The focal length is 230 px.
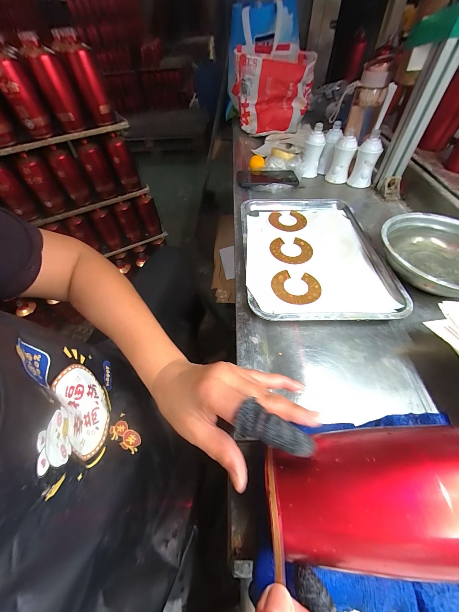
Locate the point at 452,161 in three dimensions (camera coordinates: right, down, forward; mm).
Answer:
(618, -401, 646)

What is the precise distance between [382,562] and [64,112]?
1176 mm

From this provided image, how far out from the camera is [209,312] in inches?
46.67

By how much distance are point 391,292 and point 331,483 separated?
1.091ft

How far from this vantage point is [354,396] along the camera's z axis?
29.8cm

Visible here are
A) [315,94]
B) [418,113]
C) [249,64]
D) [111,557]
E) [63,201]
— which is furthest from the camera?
[315,94]

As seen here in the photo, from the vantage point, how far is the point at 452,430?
171mm

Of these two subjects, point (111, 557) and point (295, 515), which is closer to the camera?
point (295, 515)

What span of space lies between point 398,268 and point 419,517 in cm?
35.9

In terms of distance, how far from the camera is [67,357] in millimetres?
229

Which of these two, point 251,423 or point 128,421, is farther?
point 128,421

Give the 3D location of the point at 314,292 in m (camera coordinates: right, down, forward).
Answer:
(0.144, -0.024, 0.395)

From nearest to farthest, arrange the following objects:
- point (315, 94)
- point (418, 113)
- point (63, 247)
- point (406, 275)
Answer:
1. point (63, 247)
2. point (406, 275)
3. point (418, 113)
4. point (315, 94)

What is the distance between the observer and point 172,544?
0.849ft

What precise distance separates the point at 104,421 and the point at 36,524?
100 millimetres

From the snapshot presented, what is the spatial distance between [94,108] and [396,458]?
1.14m

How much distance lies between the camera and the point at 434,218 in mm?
449

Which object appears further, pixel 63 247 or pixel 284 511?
pixel 63 247

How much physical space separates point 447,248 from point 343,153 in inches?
13.95

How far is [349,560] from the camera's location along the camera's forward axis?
0.15m

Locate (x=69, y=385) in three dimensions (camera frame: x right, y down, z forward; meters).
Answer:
(-0.150, 0.074, 0.217)

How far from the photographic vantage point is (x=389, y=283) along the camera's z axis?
395 millimetres

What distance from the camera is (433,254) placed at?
0.43 metres
